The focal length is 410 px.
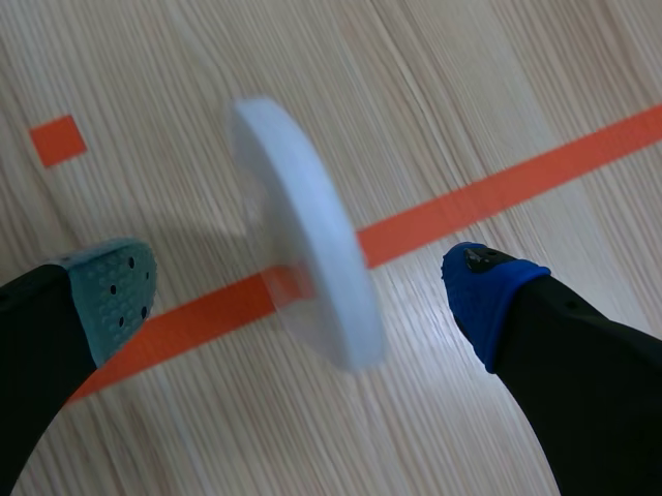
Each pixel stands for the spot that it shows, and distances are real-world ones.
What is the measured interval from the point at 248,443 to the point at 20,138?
175 mm

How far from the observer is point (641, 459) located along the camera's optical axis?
6.2cm

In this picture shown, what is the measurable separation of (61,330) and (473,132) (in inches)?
8.33

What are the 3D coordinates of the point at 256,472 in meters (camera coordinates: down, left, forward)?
(0.102, 0.037, 0.180)

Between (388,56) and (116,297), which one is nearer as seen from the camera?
(116,297)

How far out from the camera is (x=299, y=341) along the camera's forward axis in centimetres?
19.2

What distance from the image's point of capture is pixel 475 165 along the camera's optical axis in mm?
223

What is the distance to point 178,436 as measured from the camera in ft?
0.580

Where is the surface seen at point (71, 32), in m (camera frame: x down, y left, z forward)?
(-0.105, 0.130, 0.196)

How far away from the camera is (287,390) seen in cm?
18.8

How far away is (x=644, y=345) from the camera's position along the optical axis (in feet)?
0.207

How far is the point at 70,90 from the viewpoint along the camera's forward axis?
0.628 feet

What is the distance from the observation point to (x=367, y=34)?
0.224 m

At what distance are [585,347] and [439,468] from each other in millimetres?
152

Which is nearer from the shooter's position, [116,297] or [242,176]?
[116,297]

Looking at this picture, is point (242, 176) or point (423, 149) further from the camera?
point (423, 149)

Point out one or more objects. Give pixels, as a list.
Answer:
- card (309, 258)
